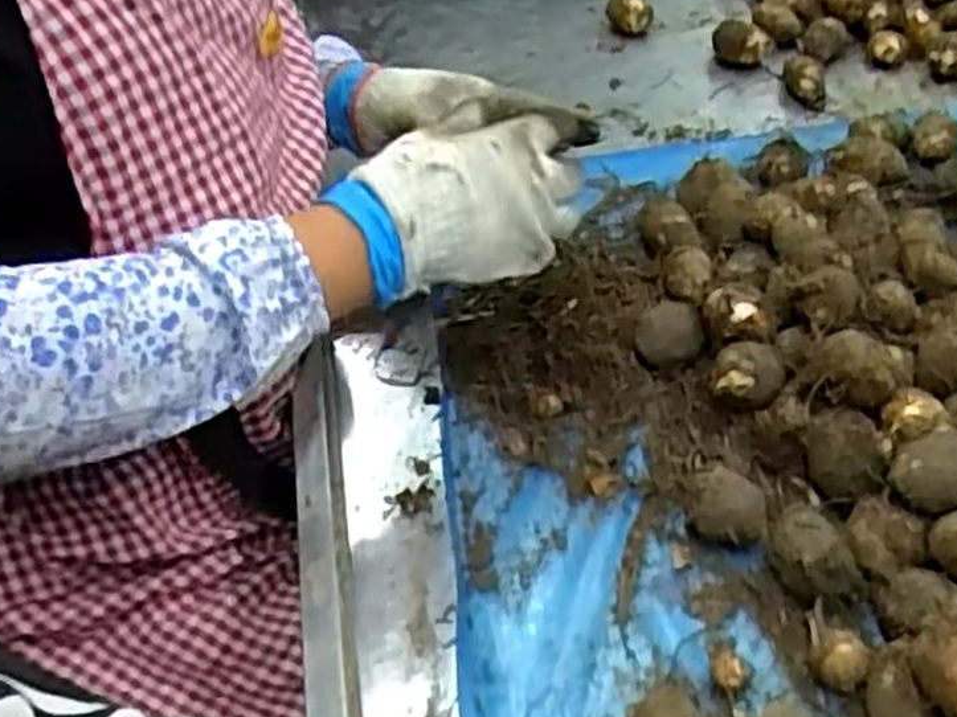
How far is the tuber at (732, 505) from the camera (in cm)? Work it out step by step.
Endpoints: (723, 465), (723, 545)
Real span ≈ 4.3 cm
Span in the image = 545 - 465 = 80 px
Focal length ≈ 1020 px
Distance = focal length × real span / span in the image = 1020 × 4.3 / 80 = 54.8 cm
